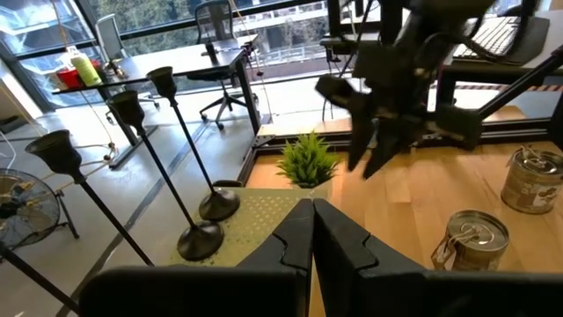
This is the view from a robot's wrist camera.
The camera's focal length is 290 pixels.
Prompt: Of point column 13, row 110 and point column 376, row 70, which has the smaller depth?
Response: point column 376, row 70

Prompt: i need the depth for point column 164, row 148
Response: 2.92 metres

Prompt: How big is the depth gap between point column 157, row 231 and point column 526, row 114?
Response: 1.21 metres

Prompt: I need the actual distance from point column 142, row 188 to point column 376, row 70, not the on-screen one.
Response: 2.52 metres

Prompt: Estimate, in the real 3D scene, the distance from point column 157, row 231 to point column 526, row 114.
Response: 2.04 metres

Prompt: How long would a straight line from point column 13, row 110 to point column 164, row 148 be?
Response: 3.04 metres

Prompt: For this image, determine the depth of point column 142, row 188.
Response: 2.42 metres

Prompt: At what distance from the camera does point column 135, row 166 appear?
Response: 2.74 metres

